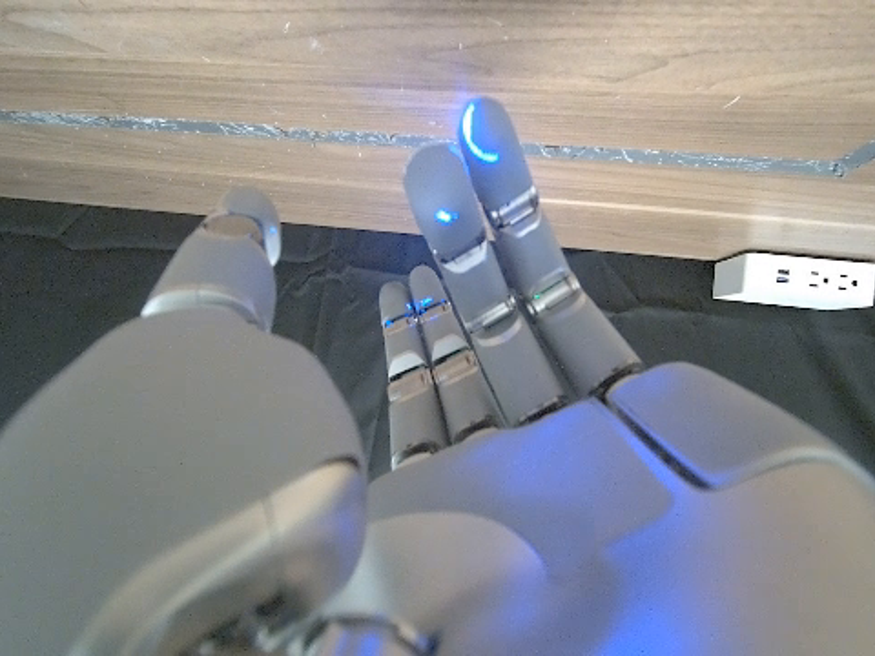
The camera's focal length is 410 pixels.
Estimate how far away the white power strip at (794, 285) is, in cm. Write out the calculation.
True span: about 5.2 cm
Edges: (792, 305), (797, 258)
Span in the image = sqrt((797 - 792)^2 + (305 - 258)^2) = 47 px
Depth = focal length * true span / span in the image = 410 * 5.2 / 47 = 45.4 cm
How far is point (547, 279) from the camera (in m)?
0.12
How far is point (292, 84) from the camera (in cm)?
23.5
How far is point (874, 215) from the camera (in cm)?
32.6
